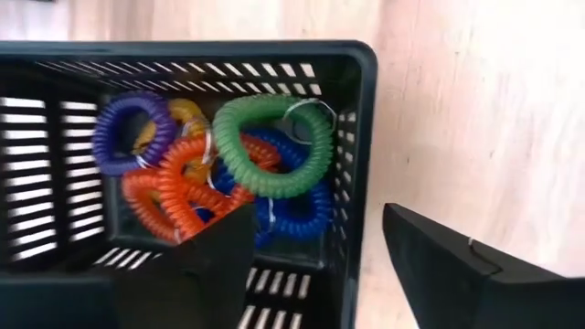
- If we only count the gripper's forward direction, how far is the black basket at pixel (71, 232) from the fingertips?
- The black basket at pixel (71, 232): 4.1 centimetres.
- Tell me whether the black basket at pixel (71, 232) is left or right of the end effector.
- Should be left.
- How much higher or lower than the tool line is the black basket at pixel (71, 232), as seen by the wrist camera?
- Around 3.3 centimetres down, I think.
